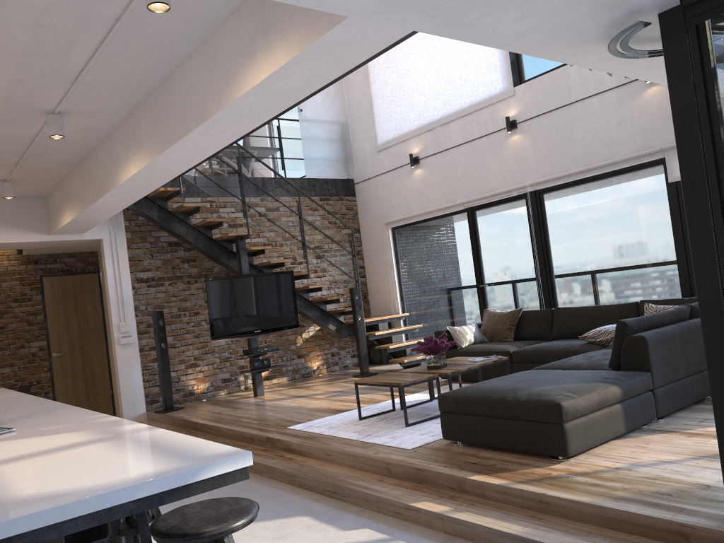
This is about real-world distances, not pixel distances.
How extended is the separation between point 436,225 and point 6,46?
20.1 feet

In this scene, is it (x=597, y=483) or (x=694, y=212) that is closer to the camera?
(x=694, y=212)

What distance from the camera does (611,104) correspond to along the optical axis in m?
6.49

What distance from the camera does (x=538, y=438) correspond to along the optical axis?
11.9 feet

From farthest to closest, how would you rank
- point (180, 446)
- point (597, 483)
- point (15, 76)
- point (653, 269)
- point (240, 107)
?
point (653, 269) → point (15, 76) → point (240, 107) → point (597, 483) → point (180, 446)

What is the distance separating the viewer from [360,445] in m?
4.53

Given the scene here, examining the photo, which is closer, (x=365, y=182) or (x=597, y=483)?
(x=597, y=483)

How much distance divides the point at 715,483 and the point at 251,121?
3159 millimetres

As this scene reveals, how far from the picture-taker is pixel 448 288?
866 cm

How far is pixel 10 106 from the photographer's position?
4.30 metres

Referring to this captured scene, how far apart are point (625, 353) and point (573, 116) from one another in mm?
3507

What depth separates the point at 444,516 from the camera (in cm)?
324

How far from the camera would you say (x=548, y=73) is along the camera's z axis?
705 cm

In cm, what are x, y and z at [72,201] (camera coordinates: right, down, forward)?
(-291, -81, 631)

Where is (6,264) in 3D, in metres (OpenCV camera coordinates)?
(-4.82, -0.23, 8.49)

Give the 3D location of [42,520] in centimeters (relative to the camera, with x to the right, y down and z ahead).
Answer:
(-68, 51, 133)

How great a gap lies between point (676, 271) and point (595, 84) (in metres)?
2.12

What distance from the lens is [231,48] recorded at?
3.40 meters

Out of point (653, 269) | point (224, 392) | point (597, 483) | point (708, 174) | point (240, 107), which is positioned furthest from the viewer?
point (224, 392)

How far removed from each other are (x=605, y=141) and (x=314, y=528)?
5.04 metres

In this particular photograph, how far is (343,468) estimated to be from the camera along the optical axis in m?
4.36

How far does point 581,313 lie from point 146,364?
5.14 m

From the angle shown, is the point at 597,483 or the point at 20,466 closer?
the point at 20,466
